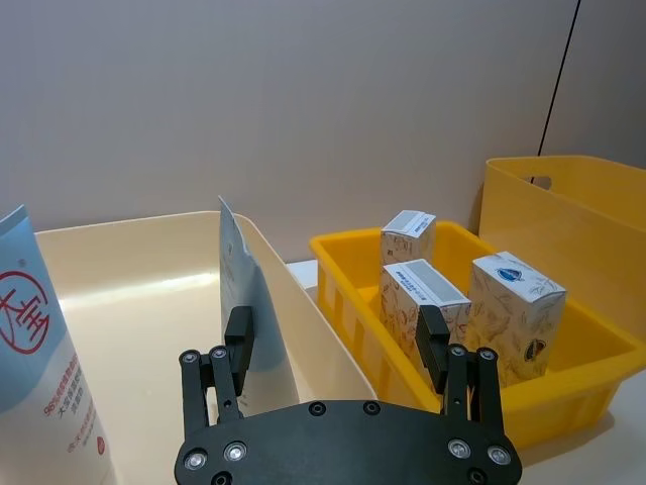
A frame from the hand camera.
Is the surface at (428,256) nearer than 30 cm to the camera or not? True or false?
false

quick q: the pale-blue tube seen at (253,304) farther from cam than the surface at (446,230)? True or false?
false

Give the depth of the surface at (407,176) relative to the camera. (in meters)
Roughly 0.522 m.

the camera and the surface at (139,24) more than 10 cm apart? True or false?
true

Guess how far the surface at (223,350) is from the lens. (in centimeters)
The camera is 16.0 cm from the surface at (223,350).

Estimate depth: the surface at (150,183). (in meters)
Its depth is about 0.414 m.

